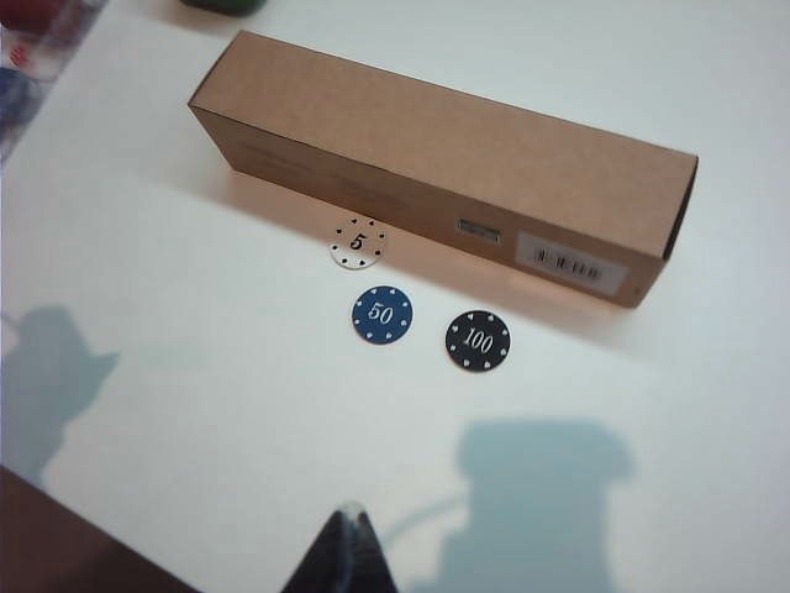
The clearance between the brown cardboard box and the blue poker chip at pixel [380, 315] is 3.7 centimeters.
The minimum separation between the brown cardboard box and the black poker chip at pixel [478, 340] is 3.0 centimeters.
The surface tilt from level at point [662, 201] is 1 degree.
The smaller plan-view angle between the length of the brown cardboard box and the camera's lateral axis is 25 degrees.
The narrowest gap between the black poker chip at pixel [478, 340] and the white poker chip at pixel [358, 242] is 6.6 centimeters.
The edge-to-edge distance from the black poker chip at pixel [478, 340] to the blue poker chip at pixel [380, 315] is 2.4 centimeters.
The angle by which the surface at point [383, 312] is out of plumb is 90 degrees.
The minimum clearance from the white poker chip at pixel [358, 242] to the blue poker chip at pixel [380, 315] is 1.6 centimeters.
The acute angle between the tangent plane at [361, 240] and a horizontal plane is 1 degree.
